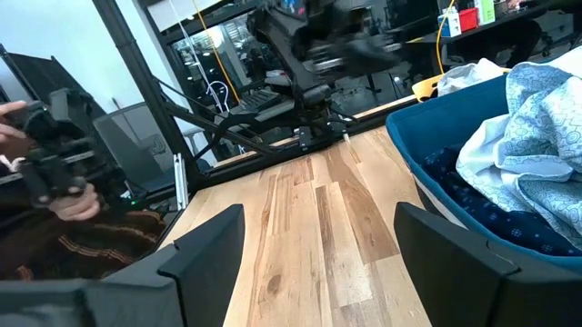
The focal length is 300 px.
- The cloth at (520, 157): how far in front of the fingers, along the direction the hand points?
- 11.7 cm
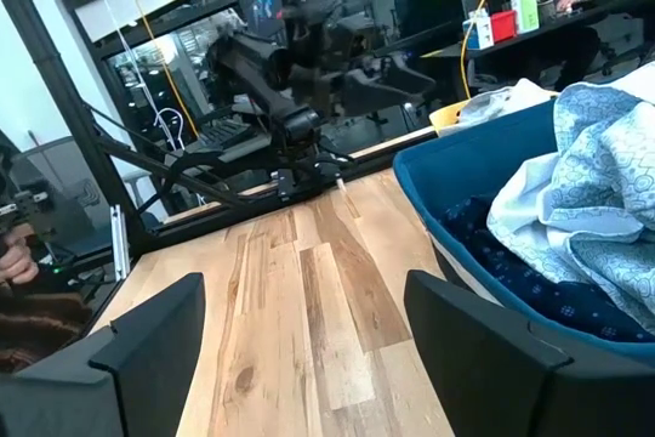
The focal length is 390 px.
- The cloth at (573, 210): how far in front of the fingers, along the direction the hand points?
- 11.6 cm
